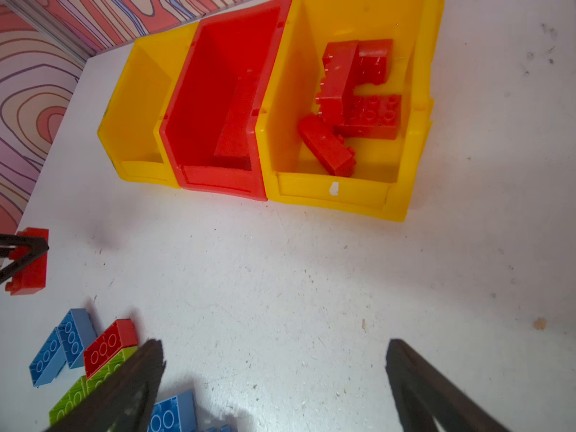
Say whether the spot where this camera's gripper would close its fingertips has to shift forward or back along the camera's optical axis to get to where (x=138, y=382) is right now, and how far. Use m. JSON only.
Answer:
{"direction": "back", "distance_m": 0.020}

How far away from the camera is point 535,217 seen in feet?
0.62

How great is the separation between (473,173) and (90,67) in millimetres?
770

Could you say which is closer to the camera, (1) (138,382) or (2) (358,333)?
(1) (138,382)

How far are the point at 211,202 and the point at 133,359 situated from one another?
23.5 centimetres

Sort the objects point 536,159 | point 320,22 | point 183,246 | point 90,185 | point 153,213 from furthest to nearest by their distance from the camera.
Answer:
point 90,185, point 153,213, point 183,246, point 320,22, point 536,159

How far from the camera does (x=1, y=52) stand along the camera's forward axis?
467 millimetres

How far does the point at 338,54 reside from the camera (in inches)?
8.61

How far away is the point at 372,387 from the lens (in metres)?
0.19

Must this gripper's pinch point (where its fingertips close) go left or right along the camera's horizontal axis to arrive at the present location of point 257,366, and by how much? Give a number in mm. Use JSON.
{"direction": "left", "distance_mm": 22}

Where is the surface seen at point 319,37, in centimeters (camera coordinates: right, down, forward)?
(3.1, -17.2, 25.1)

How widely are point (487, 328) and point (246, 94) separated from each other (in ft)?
1.09

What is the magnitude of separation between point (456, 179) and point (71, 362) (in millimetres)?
462

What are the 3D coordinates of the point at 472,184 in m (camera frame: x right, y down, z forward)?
(0.148, -0.024, 0.207)

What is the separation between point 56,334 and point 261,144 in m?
0.38

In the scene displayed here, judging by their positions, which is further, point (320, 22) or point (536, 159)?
point (320, 22)

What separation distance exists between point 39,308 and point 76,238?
12.0 cm

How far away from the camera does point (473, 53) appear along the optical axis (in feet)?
0.77

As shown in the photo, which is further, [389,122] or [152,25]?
[152,25]

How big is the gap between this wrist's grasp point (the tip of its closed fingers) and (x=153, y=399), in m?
0.04

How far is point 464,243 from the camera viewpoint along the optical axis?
0.20 metres

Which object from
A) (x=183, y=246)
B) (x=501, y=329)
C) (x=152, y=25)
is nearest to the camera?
(x=501, y=329)

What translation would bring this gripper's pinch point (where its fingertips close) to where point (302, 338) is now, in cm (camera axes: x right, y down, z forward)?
(2.0, 5.3, 12.5)

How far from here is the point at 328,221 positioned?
0.24 m

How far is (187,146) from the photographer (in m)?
0.27

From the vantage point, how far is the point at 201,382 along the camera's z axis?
9.47 inches

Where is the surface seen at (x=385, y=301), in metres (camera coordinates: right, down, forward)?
(0.079, 0.066, 0.205)
